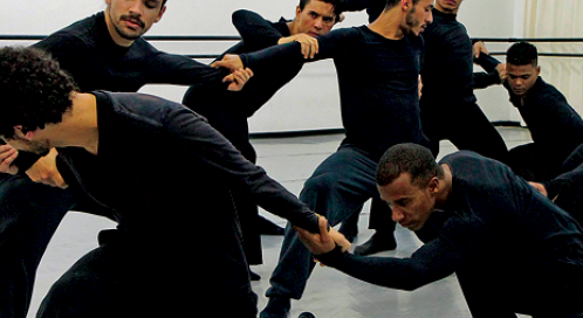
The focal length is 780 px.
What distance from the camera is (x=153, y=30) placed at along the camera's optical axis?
8.09m

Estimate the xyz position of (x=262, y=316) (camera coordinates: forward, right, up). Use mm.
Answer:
(2976, -111, -608)

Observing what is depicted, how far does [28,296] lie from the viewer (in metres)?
2.25

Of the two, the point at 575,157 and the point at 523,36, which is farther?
the point at 523,36

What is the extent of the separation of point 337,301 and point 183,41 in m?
5.42

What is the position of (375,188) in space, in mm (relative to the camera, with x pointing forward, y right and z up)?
(3352, 363, -130)

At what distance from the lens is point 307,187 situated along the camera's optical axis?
3.18 metres

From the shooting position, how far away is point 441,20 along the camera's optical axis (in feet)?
14.8

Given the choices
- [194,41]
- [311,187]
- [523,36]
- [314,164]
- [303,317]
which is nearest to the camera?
[303,317]

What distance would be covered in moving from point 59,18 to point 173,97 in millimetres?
1404

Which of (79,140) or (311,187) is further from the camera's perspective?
(311,187)

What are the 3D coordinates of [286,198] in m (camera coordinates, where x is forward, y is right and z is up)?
(1.93, -0.01, -0.10)

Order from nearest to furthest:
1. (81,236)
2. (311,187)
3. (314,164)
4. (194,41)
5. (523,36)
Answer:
(311,187) → (81,236) → (314,164) → (194,41) → (523,36)

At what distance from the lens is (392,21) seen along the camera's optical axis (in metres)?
3.53

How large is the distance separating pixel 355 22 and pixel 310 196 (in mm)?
6202

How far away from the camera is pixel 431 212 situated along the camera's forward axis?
2.34 meters

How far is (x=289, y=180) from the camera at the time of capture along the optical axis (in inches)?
234

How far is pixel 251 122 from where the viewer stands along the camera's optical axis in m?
8.76

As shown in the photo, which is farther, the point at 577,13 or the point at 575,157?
the point at 577,13

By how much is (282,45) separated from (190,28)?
507cm

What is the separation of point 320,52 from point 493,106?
717 cm

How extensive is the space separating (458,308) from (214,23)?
5.80m

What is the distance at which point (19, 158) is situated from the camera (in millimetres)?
2184
